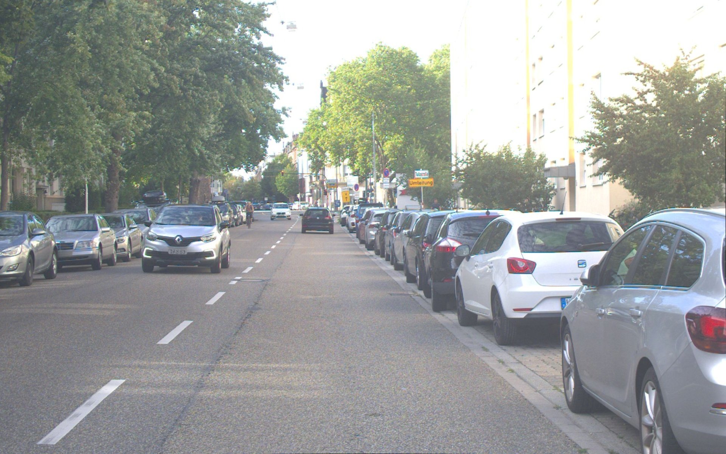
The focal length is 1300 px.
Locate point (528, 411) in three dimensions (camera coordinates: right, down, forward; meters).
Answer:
(1.25, 1.40, 9.67)

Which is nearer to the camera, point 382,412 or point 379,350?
point 382,412

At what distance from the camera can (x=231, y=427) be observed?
8.99 m

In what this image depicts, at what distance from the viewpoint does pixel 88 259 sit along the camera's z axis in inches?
1244

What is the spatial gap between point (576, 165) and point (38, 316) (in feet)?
129

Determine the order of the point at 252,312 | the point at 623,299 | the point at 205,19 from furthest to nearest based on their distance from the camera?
the point at 205,19
the point at 252,312
the point at 623,299

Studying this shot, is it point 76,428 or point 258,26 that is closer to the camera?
point 76,428

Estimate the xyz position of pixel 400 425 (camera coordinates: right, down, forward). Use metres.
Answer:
(0.28, 1.41, 9.07)

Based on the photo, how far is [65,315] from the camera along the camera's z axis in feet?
57.1

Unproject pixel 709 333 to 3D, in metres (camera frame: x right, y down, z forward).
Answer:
(1.64, 0.52, 6.11)

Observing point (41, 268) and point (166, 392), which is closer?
point (166, 392)

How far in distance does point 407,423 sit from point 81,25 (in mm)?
34755

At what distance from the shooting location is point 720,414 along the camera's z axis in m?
6.06

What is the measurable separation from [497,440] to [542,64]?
64009 millimetres

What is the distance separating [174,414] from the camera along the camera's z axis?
9.49 m

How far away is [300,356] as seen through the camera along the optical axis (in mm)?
13269

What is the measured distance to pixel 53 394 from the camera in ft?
34.1

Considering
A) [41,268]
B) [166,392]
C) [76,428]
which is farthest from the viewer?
[41,268]

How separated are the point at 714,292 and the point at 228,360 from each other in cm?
726

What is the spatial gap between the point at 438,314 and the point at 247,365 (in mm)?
6558

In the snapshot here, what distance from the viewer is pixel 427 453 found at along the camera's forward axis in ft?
26.7

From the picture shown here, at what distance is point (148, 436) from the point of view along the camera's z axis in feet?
28.3

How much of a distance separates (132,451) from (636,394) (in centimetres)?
327
